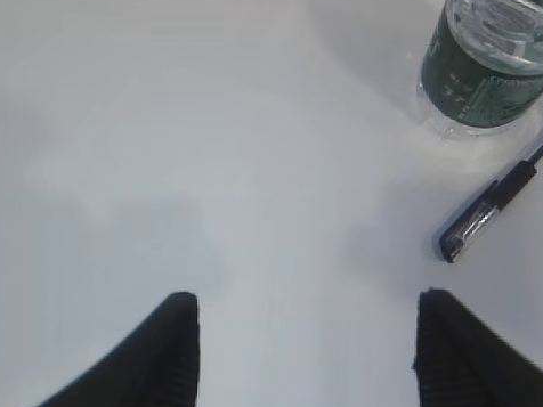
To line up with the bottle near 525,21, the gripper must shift right.
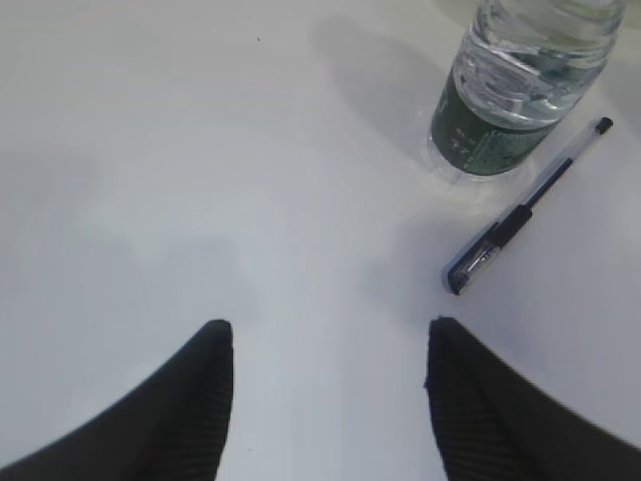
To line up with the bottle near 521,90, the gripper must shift right.
